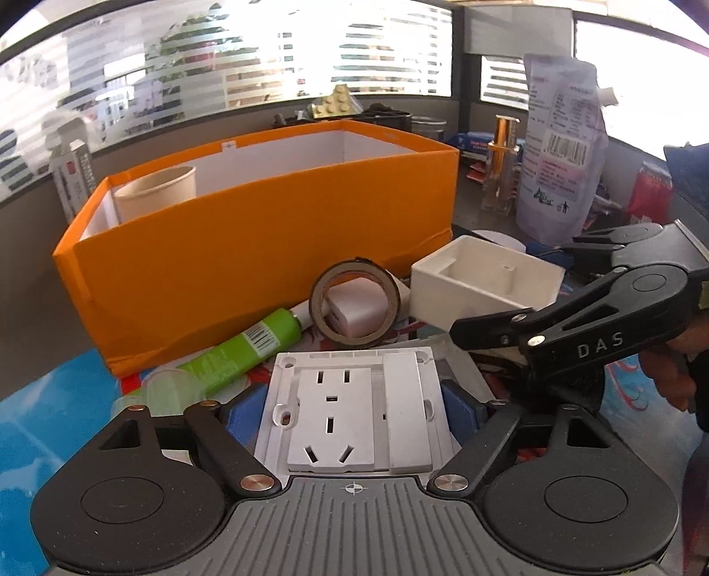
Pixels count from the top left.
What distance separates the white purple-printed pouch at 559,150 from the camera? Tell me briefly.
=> 10.3 in, roughly.
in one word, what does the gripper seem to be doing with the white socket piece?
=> grasping
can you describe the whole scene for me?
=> a black gripper is around a white wall socket on a cluttered table, with an open orange box, a green tube and a roll of tape just behind it. another black gripper comes in from the right by a white box-shaped piece, and a hand is partly visible at that edge. there are windows with blinds in the background.
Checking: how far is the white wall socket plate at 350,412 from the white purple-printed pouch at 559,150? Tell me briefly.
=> My estimate is 12.6 in.
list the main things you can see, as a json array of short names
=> ["white wall socket", "open orange box", "paper cup", "green tube", "roll of tape", "white box-shaped piece", "printed pouch", "red can", "black grippers", "window blinds"]
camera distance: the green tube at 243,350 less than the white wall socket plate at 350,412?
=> No
